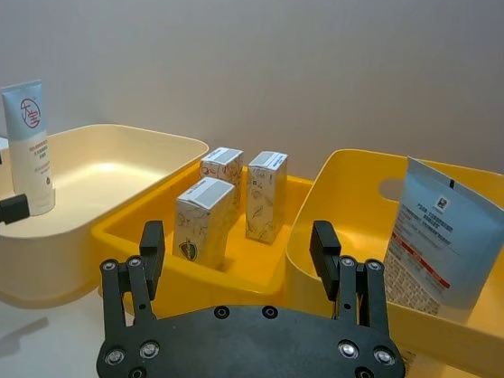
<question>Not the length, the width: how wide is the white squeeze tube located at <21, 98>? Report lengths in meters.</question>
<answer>0.047</answer>
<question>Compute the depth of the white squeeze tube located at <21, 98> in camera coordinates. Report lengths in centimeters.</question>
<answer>43.5</answer>
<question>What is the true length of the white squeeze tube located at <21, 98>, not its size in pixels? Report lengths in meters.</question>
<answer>0.174</answer>
